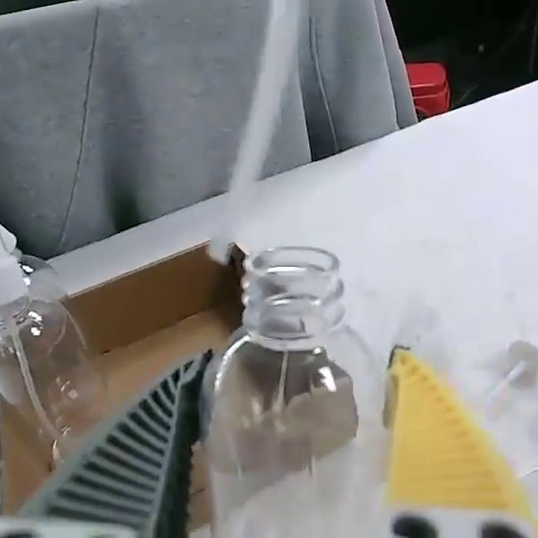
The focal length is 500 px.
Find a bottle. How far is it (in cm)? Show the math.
Pixel: (294, 437)
Opposite edges: (202, 392), (383, 392)
Apparent span = 383 - 202 = 181 px
Real span ~ 4.0 cm
Distance from the camera = focal length * real span / apparent span = 500 * 4.0 / 181 = 11.0 cm
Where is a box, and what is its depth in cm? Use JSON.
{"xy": [159, 314], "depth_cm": 34.7}
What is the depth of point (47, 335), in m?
0.235
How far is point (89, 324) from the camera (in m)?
0.330
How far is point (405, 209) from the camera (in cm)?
44.4
